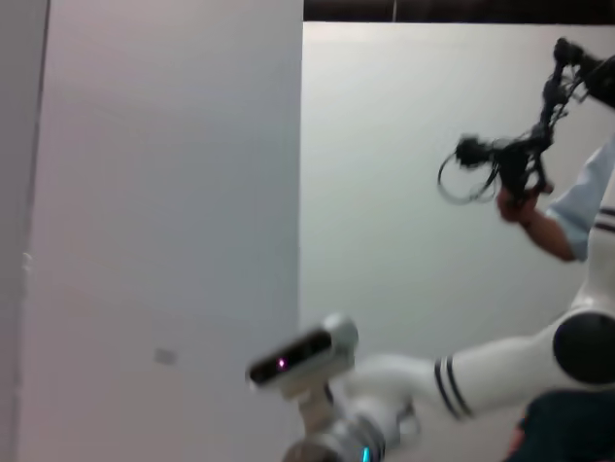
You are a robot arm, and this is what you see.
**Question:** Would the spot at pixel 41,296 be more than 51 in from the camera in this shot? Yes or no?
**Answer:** no

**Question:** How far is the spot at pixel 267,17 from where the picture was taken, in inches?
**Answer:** 37

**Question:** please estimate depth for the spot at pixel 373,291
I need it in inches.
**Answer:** 104

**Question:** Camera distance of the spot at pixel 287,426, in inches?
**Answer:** 35

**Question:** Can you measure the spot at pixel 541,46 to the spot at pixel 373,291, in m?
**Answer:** 1.59

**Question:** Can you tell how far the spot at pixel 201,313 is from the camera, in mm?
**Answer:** 884

